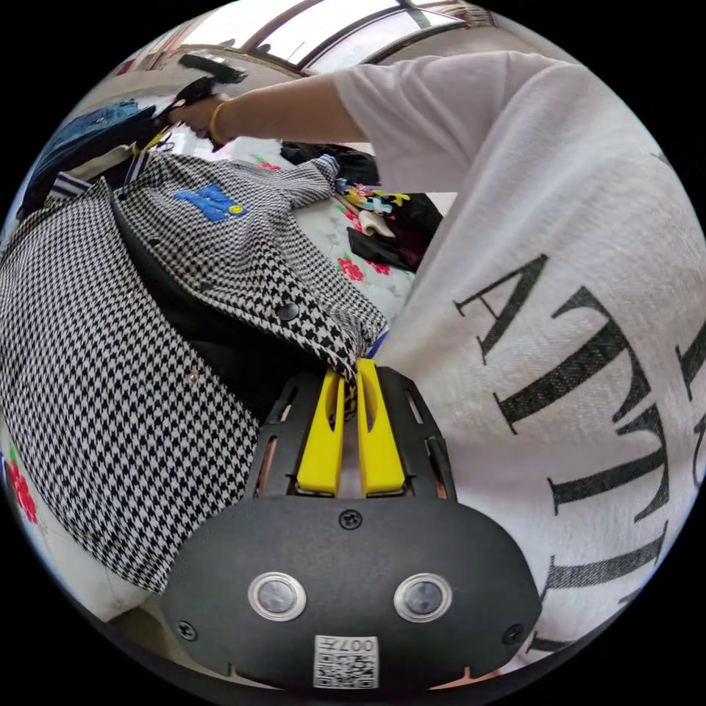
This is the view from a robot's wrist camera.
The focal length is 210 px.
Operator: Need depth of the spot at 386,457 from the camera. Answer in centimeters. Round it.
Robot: Around 7 cm
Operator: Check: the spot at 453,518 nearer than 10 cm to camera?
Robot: Yes
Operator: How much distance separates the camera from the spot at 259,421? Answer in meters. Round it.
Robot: Around 0.17 m
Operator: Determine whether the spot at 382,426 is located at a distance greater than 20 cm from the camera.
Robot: No
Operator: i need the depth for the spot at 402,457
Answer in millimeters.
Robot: Around 69 mm
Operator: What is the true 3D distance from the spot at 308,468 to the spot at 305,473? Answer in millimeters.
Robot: Around 2 mm
